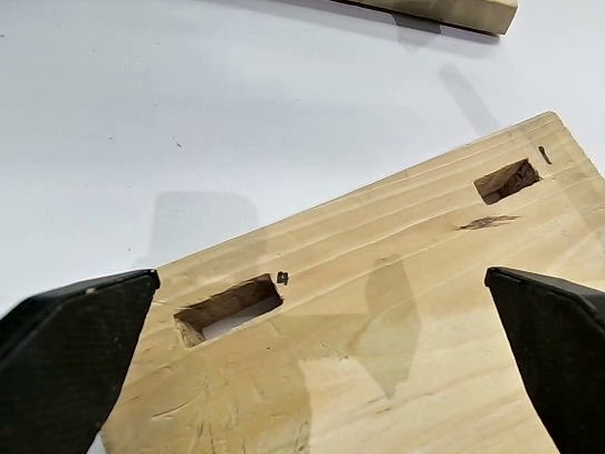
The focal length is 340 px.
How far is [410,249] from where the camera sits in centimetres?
14.0

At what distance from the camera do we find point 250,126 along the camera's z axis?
0.598 ft

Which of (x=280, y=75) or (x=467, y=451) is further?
(x=280, y=75)

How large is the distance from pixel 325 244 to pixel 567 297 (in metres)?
0.09

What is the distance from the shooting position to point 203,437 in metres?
0.10

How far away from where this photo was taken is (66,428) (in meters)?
0.06

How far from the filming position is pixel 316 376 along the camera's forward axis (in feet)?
0.38

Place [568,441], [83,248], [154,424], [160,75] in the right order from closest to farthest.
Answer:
1. [568,441]
2. [154,424]
3. [83,248]
4. [160,75]

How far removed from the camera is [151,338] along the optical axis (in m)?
0.12

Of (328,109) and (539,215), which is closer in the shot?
(539,215)

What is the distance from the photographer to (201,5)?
8.30 inches

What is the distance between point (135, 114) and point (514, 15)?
0.23 meters

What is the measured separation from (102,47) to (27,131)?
0.06 m

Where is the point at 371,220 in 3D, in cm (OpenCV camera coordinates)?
(3.0, -0.3, 14.5)

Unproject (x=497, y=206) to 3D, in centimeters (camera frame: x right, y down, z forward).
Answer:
(8.9, -0.9, 15.3)

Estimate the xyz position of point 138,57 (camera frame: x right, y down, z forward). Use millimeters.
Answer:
(-86, -88, 192)

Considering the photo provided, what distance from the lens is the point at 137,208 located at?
159 mm

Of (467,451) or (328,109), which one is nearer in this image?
(467,451)

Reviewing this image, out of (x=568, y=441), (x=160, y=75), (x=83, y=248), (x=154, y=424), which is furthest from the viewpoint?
(x=160, y=75)

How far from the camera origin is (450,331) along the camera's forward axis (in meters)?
0.13

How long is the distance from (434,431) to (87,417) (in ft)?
0.35

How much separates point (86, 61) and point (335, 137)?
0.434ft
